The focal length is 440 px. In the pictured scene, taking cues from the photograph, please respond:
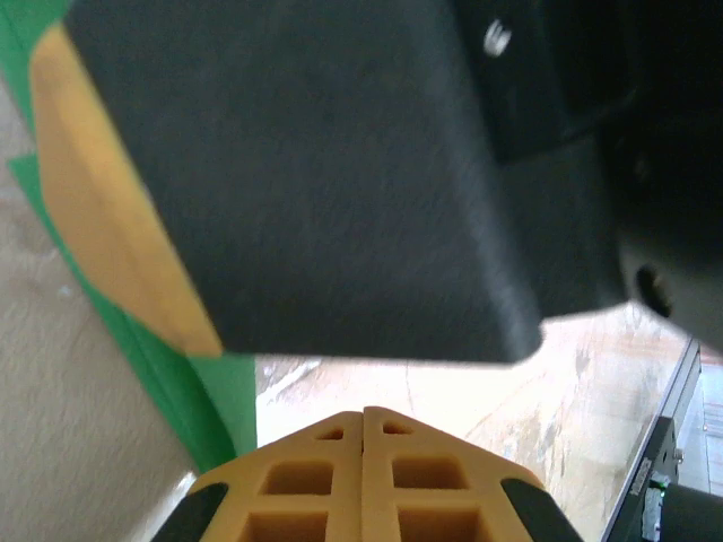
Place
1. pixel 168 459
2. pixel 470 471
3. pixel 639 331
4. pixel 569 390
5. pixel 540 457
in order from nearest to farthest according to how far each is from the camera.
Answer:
pixel 470 471, pixel 168 459, pixel 540 457, pixel 569 390, pixel 639 331

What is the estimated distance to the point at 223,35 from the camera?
0.039m

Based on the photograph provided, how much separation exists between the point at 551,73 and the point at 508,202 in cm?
1.3

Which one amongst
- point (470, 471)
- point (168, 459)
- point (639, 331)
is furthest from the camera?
point (639, 331)

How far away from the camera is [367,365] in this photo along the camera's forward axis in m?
0.134

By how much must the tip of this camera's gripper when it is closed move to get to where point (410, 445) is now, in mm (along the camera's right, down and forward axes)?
(8, -4, -20)

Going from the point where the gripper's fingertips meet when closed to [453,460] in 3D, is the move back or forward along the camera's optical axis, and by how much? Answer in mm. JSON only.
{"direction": "back", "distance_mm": 24}

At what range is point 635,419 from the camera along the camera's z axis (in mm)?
351

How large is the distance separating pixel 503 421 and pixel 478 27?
7.27 inches

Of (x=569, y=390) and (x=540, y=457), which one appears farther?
(x=569, y=390)

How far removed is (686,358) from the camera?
19.86 inches

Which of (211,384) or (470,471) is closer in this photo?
(470,471)

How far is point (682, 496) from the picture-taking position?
32.3 cm

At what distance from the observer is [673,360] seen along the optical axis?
456 millimetres

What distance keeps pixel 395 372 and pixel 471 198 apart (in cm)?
11.0

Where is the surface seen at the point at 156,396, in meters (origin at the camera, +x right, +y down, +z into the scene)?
(-0.041, 0.026, 0.090)

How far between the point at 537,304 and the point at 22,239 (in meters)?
0.082

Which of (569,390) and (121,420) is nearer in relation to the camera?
(121,420)

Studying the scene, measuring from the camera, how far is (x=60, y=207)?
0.058 m

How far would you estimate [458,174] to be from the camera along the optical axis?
0.040 metres

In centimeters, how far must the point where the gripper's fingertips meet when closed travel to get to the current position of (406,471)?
2.3

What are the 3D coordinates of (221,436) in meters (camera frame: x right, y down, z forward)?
(-0.030, 0.038, 0.099)

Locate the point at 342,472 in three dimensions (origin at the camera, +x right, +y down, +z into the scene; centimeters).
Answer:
(-0.2, 3.1, 6.7)

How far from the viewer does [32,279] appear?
0.075 m

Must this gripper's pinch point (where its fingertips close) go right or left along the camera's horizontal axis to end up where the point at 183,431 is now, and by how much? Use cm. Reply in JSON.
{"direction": "left", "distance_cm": 3.8}

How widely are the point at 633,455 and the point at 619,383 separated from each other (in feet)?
0.243

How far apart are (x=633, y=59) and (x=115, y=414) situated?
9.7 cm
